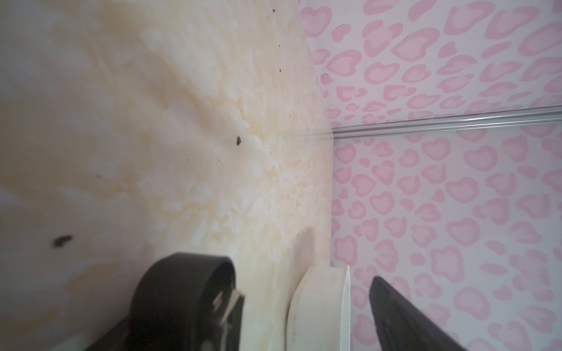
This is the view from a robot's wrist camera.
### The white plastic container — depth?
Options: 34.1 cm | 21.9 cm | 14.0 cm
21.9 cm

